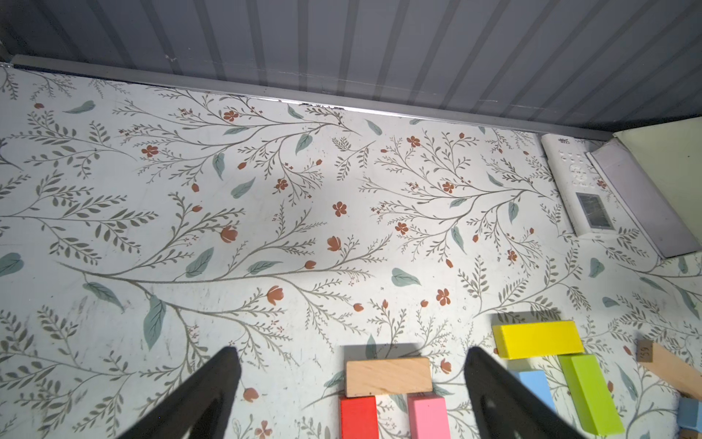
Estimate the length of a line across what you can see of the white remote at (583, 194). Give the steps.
Physical size ~ 15.2 cm
Edges: (565, 136), (598, 238)
Size in the image = sqrt((598 - 565)**2 + (238 - 136)**2) = 107 px
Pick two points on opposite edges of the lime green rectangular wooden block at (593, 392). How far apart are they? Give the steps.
Physical size ~ 3.5 cm
Edges: (573, 400), (607, 388)
Size in the image = sqrt((607 - 573)**2 + (400 - 388)**2) = 36 px
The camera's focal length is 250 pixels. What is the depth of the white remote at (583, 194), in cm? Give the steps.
Depth = focal length * physical size / size in the image = 250 * 15.2 / 107 = 35.5 cm
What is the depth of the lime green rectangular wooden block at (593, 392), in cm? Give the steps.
Depth = focal length * physical size / size in the image = 250 * 3.5 / 36 = 24.3 cm
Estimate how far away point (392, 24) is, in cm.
29.9
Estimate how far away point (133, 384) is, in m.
0.190
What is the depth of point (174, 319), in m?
0.212
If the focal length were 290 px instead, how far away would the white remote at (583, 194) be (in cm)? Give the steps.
Depth = focal length * physical size / size in the image = 290 * 15.2 / 107 = 41.2 cm
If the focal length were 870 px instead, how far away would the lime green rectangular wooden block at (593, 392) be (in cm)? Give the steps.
Depth = focal length * physical size / size in the image = 870 * 3.5 / 36 = 84.6 cm
